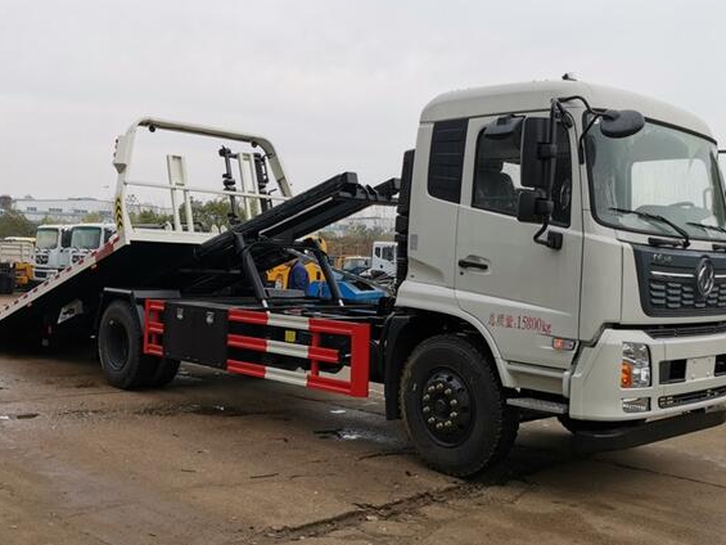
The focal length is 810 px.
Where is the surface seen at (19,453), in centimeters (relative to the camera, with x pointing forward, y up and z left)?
(621, -137, 261)

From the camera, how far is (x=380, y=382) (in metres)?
6.46

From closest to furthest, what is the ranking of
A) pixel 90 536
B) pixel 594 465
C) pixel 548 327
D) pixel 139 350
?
1. pixel 90 536
2. pixel 548 327
3. pixel 594 465
4. pixel 139 350

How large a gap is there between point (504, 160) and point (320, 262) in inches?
144

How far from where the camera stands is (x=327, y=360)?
6.84 meters

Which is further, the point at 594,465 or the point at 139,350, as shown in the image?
the point at 139,350

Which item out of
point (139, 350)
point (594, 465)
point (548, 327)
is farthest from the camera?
point (139, 350)

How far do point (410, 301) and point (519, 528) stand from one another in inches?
75.3

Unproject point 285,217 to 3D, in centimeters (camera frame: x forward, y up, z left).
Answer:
(801, 54, 76)

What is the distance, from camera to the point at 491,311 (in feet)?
18.2

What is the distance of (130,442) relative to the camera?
668 centimetres

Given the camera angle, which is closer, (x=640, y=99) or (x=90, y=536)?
(x=90, y=536)

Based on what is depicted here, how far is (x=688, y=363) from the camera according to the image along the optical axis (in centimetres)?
542

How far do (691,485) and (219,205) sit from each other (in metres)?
6.08

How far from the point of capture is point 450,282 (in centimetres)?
585

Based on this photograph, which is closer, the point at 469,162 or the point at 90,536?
the point at 90,536

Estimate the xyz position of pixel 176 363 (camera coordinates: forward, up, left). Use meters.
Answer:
(9.26, -1.03, 2.12)

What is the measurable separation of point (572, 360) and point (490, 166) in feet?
4.90

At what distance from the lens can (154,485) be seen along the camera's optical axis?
18.0 feet

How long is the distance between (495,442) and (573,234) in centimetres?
153

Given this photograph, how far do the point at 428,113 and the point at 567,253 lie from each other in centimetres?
169

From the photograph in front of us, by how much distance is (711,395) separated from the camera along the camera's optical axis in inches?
225

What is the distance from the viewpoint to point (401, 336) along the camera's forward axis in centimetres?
621
